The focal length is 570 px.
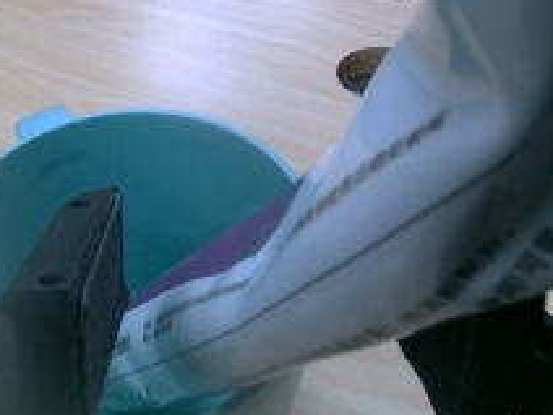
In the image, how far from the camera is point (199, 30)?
351mm

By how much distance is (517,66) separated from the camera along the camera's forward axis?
4.3cm

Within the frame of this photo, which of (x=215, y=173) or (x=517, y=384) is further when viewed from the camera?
(x=215, y=173)

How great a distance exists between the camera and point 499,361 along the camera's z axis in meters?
0.080

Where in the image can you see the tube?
[431, 223]

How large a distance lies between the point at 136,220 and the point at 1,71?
0.219 metres

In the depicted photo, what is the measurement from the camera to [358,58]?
0.335 meters

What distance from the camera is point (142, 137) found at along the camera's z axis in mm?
150

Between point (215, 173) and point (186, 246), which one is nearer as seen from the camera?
point (215, 173)

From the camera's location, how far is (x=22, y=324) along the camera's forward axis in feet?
0.223

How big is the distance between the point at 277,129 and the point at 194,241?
0.132 meters

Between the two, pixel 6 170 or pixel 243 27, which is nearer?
pixel 6 170

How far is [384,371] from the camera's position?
207 mm

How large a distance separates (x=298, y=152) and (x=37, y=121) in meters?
0.145

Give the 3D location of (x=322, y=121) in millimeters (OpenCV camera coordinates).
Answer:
(22, -44, 294)

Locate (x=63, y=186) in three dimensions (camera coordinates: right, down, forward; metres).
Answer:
(-0.059, -0.006, 0.152)

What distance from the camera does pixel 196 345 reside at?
7.7 cm

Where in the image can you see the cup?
(40, 207)

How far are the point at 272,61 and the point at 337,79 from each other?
40mm
